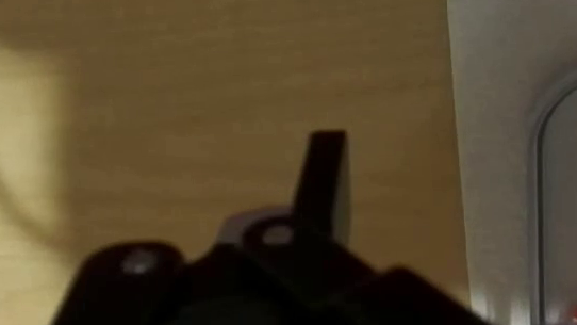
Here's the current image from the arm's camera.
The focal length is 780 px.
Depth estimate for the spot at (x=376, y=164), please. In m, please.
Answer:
roughly 0.300 m
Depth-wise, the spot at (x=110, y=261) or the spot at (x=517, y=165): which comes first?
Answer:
the spot at (x=110, y=261)
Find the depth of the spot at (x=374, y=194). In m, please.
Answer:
roughly 0.304 m
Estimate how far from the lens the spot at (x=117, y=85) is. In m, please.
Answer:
roughly 0.317 m
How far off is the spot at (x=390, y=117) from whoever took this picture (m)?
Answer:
roughly 0.293 m
